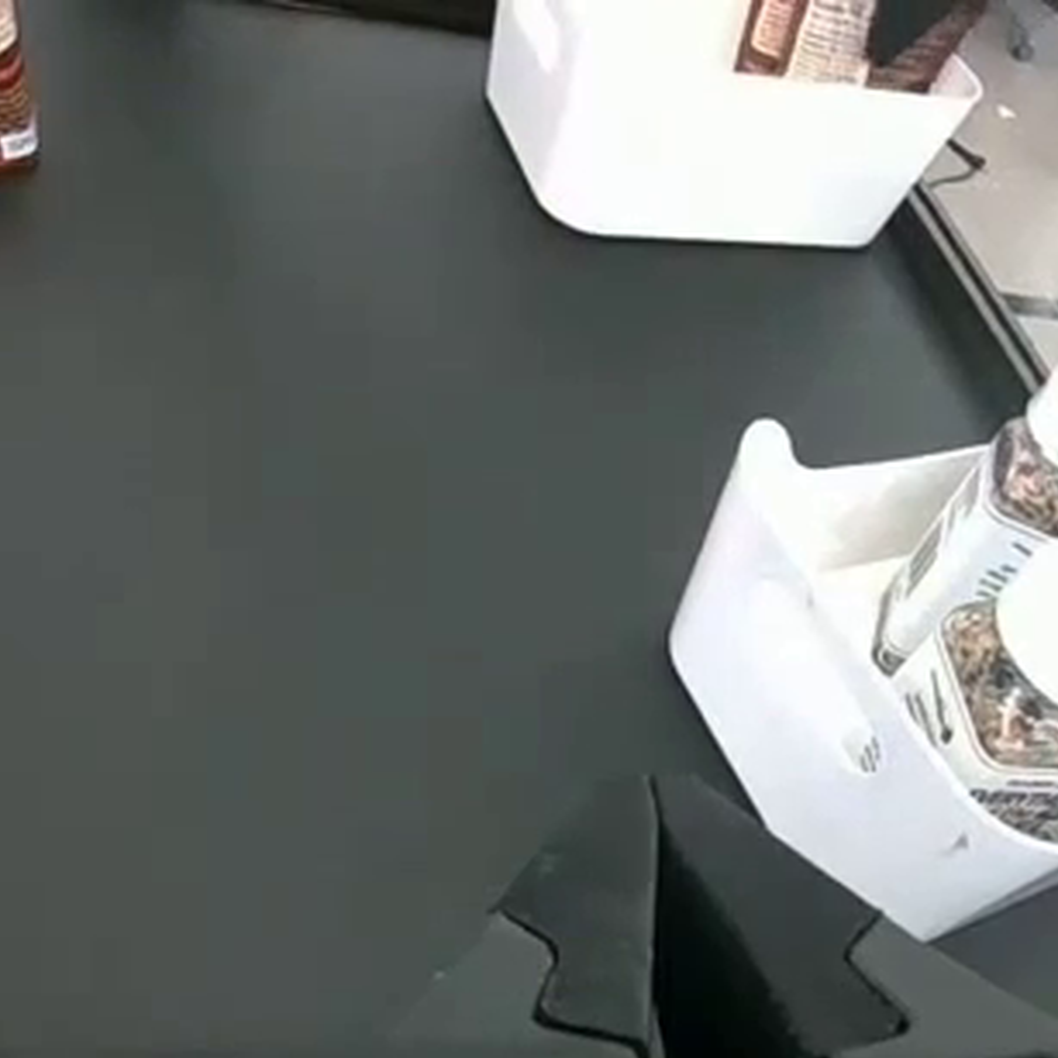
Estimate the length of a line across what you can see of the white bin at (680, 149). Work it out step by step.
Physical size ≈ 20.8 cm
Edges: (493, 109), (954, 132)
Size in pixels = √((954 - 493)² + (132 - 109)²) = 462 px
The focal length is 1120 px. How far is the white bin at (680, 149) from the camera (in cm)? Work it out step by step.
Distance = focal length · physical size / size in pixels = 1120 · 20.8 / 462 = 50.4 cm
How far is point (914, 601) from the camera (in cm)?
35.0
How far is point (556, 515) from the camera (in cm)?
38.1
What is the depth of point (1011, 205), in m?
2.437
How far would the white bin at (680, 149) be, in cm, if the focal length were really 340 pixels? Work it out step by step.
Distance = focal length · physical size / size in pixels = 340 · 20.8 / 462 = 15.3 cm
